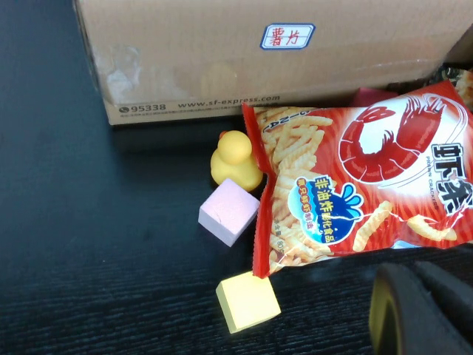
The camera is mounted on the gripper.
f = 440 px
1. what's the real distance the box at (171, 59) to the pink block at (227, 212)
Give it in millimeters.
Straight line: 128 mm.
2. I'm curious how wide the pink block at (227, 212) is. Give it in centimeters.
roughly 3.9 cm
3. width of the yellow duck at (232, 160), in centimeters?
Maybe 3.9 cm.
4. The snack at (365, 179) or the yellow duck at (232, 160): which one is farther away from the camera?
Looks like the yellow duck.
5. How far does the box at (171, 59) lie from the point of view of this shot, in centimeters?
Approximately 34.2 cm.
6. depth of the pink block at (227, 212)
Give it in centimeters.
Close to 36.3 cm.
